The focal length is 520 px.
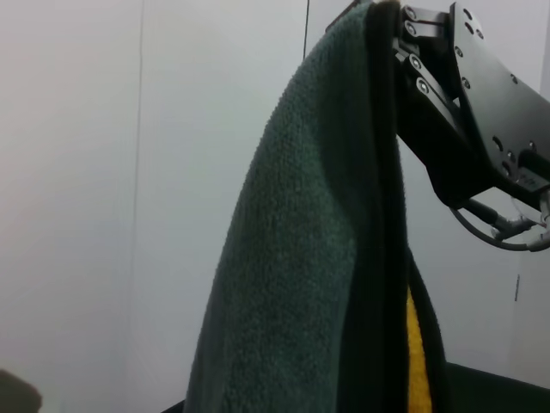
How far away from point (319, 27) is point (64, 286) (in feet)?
1.848

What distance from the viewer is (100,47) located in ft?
1.775

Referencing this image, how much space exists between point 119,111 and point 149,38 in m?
0.093

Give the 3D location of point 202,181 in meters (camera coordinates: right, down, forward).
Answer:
(-0.088, -0.037, 0.691)

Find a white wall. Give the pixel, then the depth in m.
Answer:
[130,172], 0.589 m

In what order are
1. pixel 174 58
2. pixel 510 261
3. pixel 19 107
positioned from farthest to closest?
1. pixel 510 261
2. pixel 174 58
3. pixel 19 107

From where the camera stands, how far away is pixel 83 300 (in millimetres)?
555

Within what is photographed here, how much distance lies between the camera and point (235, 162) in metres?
0.745

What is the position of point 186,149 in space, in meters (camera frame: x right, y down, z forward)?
(-0.105, -0.075, 0.659)

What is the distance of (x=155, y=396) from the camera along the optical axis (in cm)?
66.7

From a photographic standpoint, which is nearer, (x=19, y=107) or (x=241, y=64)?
(x=19, y=107)

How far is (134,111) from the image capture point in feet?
1.917

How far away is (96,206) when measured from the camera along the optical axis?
555mm

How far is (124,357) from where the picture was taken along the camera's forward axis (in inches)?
24.07

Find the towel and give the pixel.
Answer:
(301, 259)

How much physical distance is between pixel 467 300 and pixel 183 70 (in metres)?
0.558

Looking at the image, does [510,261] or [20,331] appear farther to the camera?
[510,261]

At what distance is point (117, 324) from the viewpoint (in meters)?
0.597

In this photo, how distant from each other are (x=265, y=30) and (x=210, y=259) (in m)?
0.341
